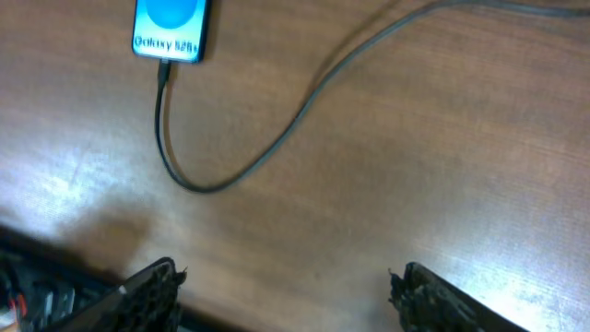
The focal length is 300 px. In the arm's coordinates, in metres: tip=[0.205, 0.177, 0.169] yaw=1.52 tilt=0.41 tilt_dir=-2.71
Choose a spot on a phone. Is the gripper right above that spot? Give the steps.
Phone: at (171, 23)
Spot straight below the gripper: (332, 190)
Gap right in the image ≈ -0.153 m
Gap up in the image ≈ 0.154 m
Image right, in the arm's axes = (cos(yaw), sin(yaw)) = (cos(1.52), sin(1.52)) = (0.051, 0.999)
Image up, in the arm's axes = (-sin(yaw), cos(yaw)) = (-0.999, 0.051)
Move = gap right × image right + gap up × image up = -0.153 × (0.051, 0.999) + 0.154 × (-0.999, 0.051) = (-0.162, -0.145) m
New position = tip + move = (0.205, 0.177) + (-0.162, -0.145) = (0.043, 0.032) m
Length of the move = √((-0.162)² + (-0.145)²) = 0.217 m
Lined up (within 0.02 m)? 0.217 ≥ 0.02, so no
